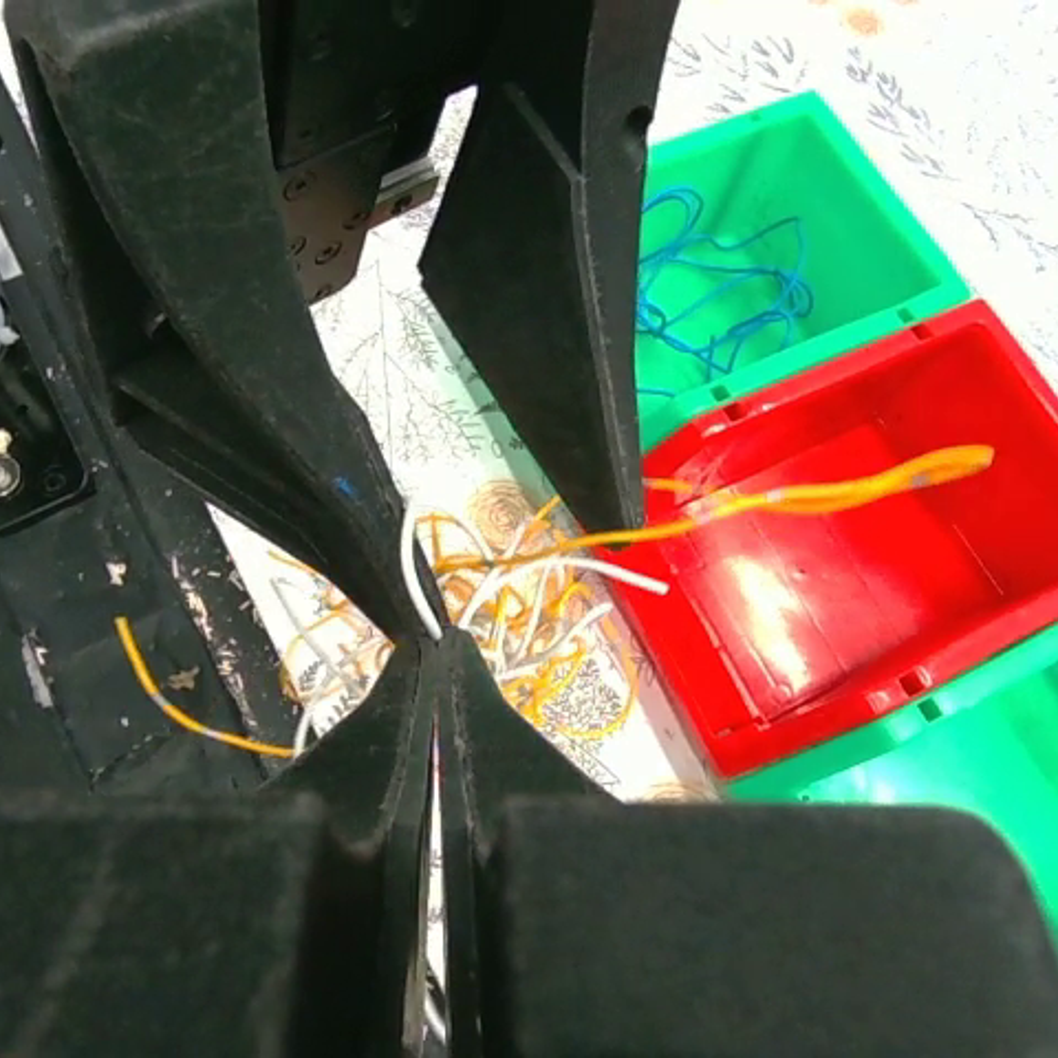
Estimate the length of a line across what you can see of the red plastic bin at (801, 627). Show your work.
Real span ≈ 12.1 cm
Edges: (792, 377), (946, 680)
Span in pixels = √((946 - 792)² + (680 - 377)²) = 340 px
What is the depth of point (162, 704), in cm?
35.3
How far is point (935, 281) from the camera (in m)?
0.350
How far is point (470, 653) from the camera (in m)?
0.129
